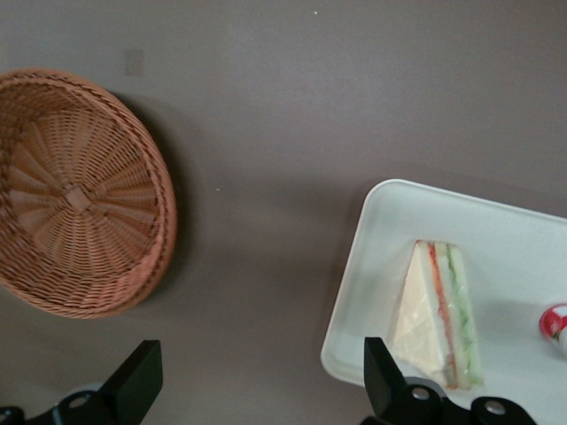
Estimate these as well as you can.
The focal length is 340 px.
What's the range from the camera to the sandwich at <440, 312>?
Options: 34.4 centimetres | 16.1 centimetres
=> 34.4 centimetres
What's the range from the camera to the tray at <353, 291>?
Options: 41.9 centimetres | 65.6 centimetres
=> 41.9 centimetres
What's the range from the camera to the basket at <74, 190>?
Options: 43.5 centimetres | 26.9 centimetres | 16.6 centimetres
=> 43.5 centimetres
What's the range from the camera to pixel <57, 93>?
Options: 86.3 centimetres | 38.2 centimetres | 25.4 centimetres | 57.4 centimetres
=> 38.2 centimetres
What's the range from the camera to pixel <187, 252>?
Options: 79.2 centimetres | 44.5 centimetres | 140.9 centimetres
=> 44.5 centimetres
